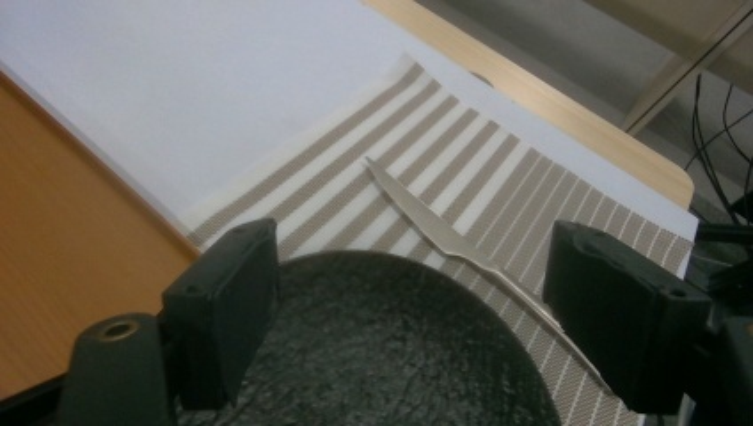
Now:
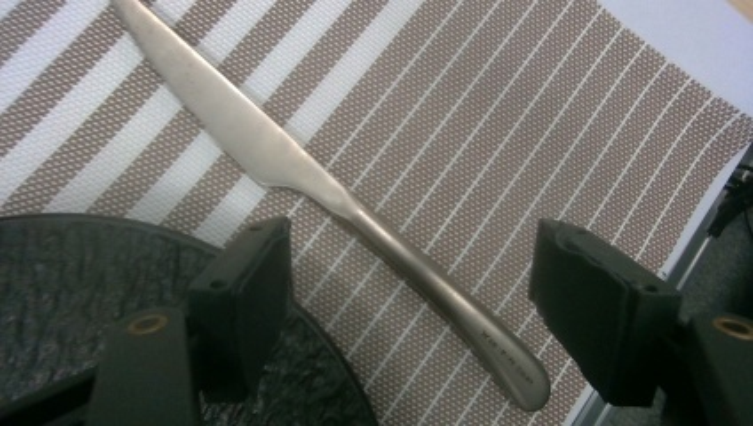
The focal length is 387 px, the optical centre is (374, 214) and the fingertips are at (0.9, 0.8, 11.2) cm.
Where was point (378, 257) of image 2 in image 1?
[509, 298]
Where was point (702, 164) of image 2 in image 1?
[668, 261]
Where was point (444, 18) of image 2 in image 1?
[519, 186]
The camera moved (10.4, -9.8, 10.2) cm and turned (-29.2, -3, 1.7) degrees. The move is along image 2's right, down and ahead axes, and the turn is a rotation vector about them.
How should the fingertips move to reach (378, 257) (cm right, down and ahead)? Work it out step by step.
In image 1: (509, 298)
Lens distortion: small
Corrected for the turn = (509, 298) rotated by (29.2, 3, -1.7) degrees = (536, 91)
Shift in y = 91 - 257 = -166 px
Pixels from centre = 91 - 214 = -123 px
Depth = (focal length · move down - pixels from centre · move ahead) / shift = (387 · (-9.8) - (-123) · 10.2) / (-166) = (-3792.6 - (-1254.6)) / (-166) = -2538 / (-166) = 15.3 cm
Right of the camera = (x - centre x) · depth / focal length = (378 - 374) · 15.3 / 387 = 0.2 cm
Down from the camera = (y - centre y) · depth / focal length = (257 - 214) · 15.3 / 387 = 1.7 cm
From the fingertips = (right, down, depth) - fingertips = (0.2, 1.7, 15.3) - (0.9, 0.8, 11.2) = (-0.7, 0.9, 4.1) cm
Between the fingers? no
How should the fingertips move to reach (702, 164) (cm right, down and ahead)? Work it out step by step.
In image 1: (668, 261)
Lens distortion: small
Corrected for the turn = (668, 261) rotated by (29.2, 3, -1.7) degrees = (726, 42)
Shift in y = 42 - 164 = -122 px
Pixels from centre = 42 - 214 = -172 px
Depth = (focal length · move down - pixels from centre · move ahead) / shift = (387 · (-9.8) - (-172) · 10.2) / (-122) = (-3792.6 - (-1754.4)) / (-122) = -2038.2 / (-122) = 16.7 cm
Right of the camera ≈ 14.3 cm
Down from the camera ≈ -2.2 cm
From the fingertips = (right, down, depth) - fingertips = (14.3, -2.2, 16.7) - (0.9, 0.8, 11.2) = (13.4, -3.0, 5.5) cm
Between the fingers? no
